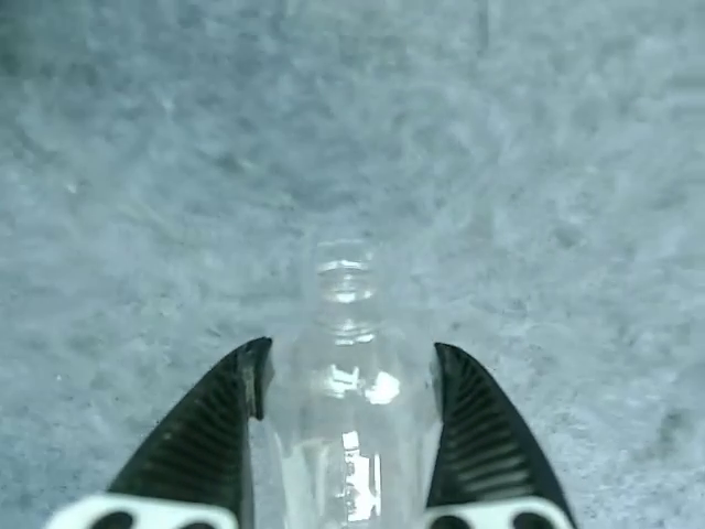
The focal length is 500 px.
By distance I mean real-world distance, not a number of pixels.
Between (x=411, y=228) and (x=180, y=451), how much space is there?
9.5 centimetres

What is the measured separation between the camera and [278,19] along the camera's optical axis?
0.14 m

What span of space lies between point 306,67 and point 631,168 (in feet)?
0.33

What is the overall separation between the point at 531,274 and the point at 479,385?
0.07 meters

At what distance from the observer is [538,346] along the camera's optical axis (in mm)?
172

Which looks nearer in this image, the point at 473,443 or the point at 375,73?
the point at 473,443

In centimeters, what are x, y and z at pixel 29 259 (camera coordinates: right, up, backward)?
(-10.6, 0.2, -15.8)

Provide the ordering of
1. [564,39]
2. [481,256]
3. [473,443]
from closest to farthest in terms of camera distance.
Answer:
[473,443] → [564,39] → [481,256]

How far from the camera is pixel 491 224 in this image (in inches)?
6.13

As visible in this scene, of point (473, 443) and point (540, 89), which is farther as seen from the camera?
point (540, 89)

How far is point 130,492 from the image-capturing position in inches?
2.99

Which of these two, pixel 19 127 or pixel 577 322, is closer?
pixel 19 127

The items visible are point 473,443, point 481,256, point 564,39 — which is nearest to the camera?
point 473,443

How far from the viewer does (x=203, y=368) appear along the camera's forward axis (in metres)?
0.17

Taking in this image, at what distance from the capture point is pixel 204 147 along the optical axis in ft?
0.48

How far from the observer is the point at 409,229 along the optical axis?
156mm

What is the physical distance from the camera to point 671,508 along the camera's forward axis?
0.20 meters

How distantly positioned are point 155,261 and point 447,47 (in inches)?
4.30

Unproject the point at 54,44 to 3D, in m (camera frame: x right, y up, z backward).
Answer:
(-0.085, 0.061, -0.136)

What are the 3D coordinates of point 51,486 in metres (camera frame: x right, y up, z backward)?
(-0.121, -0.085, -0.191)

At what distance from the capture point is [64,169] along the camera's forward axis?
5.83 inches

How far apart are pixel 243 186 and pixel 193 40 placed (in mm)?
42

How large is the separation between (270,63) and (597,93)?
93 millimetres
